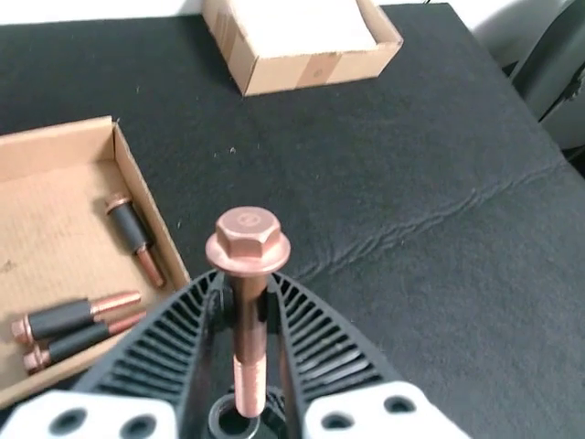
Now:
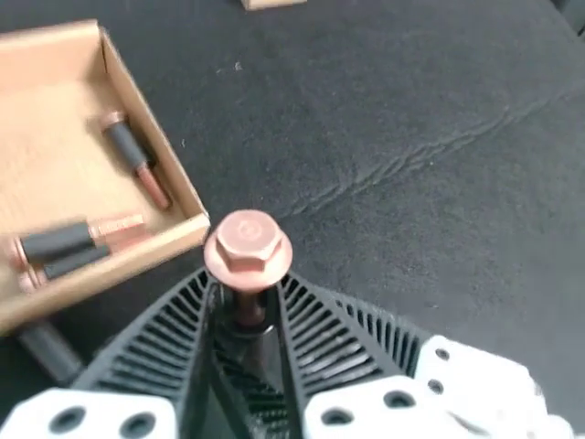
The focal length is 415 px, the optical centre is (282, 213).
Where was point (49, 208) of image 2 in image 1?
[54, 285]
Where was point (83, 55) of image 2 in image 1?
[95, 145]
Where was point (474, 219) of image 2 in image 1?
[441, 296]
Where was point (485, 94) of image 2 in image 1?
[454, 178]
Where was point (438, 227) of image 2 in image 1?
[408, 303]
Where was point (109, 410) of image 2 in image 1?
on the gripper
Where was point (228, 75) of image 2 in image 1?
[223, 159]
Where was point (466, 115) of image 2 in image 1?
[436, 197]
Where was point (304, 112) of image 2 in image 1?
[290, 193]
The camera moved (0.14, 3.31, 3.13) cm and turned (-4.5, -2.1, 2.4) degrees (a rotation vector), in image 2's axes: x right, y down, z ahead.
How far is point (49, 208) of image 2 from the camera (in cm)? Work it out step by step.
In image 1: (54, 285)
Lens distortion: small
Corrected for the turn = (54, 285) rotated by (4.5, 2.1, -2.4) degrees = (78, 260)
Parallax in y = 260 − 208 = 52 px
Pixels from centre = 260 − 213 = 47 px
Depth = (focal length × move down − pixels from centre × move ahead) / parallax = (415 × 3.31 − 47 × 3.13) / 52 = (1373.65 − 147.11) / 52 = 1226.54 / 52 = 23.6 cm
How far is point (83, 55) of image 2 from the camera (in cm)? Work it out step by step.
In image 1: (95, 145)
Lens distortion: small
Corrected for the turn = (95, 145) rotated by (4.5, 2.1, -2.4) degrees = (107, 120)
Parallax in y = 120 − 55 = 65 px
Pixels from centre = 120 − 213 = -93 px
Depth = (focal length × move down − pixels from centre × move ahead) / parallax = (415 × 3.31 − (-93) × 3.13) / 65 = (1373.65 − (-291.09)) / 65 = 1664.74 / 65 = 25.6 cm
